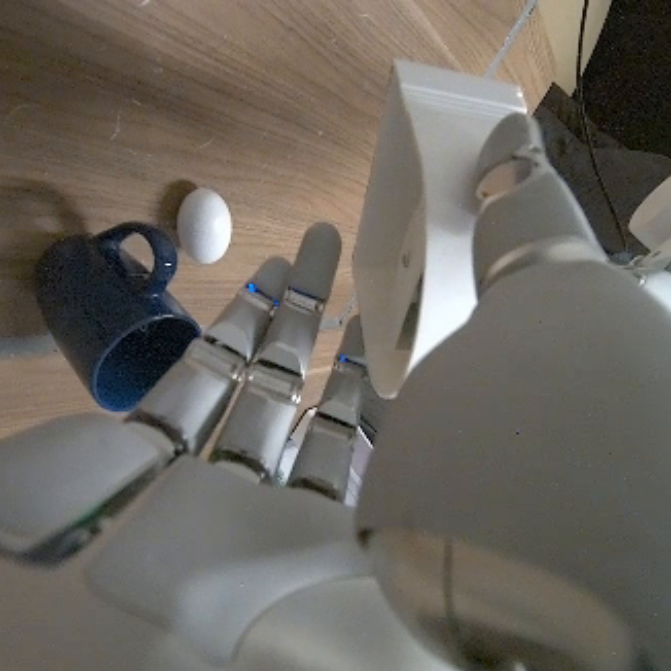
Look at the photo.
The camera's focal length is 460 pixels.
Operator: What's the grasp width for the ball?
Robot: 4.3 cm
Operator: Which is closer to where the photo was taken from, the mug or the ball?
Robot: the mug
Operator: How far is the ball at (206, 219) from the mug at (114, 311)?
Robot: 12.1 cm
